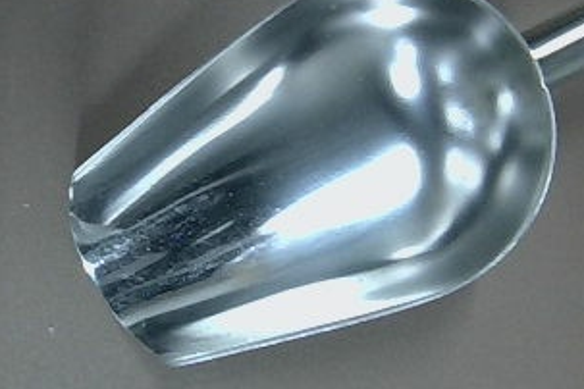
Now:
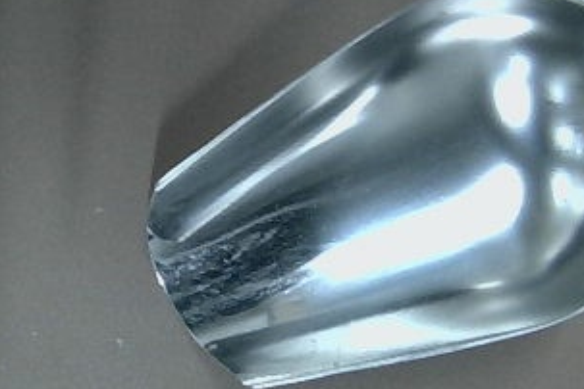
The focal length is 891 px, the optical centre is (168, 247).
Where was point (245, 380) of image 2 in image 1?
[170, 359]
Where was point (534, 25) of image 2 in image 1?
[418, 13]
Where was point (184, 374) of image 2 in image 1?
[114, 358]
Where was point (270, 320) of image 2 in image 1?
[192, 298]
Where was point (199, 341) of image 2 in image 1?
[125, 324]
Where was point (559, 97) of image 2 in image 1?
[447, 79]
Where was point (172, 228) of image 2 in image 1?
[98, 212]
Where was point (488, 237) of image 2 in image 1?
[390, 212]
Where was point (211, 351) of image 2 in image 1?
[136, 333]
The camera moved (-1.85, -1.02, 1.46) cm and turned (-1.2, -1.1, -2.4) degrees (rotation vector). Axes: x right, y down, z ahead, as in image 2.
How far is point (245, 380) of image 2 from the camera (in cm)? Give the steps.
In image 1: (170, 359)
Lens distortion: small
Without the rotation = (170, 359) rotated by (1.2, 1.1, 2.4) degrees = (183, 340)
Parallax in x = 183 - 245 = -62 px
Pixels from centre = 183 - 168 = 15 px
Depth = (focal length × move right - pixels from centre × move ahead) / parallax = (891 × (-1.85) - 15 × 1.46) / (-62) = (-1648.35 - 21.9) / (-62) = -1670.25 / (-62) = 26.9 cm
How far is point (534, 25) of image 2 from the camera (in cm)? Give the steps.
In image 1: (418, 13)
Lens distortion: small
Without the rotation = (418, 13) rotated by (1.2, 1.1, 2.4) degrees = (448, 3)
Parallax in x = 448 - 534 = -86 px
Pixels from centre = 448 - 168 = 280 px
Depth = (focal length × move right - pixels from centre × move ahead) / parallax = (891 × (-1.85) - 280 × 1.46) / (-86) = (-1648.35 - 408.8) / (-86) = -2057.15 / (-86) = 23.9 cm
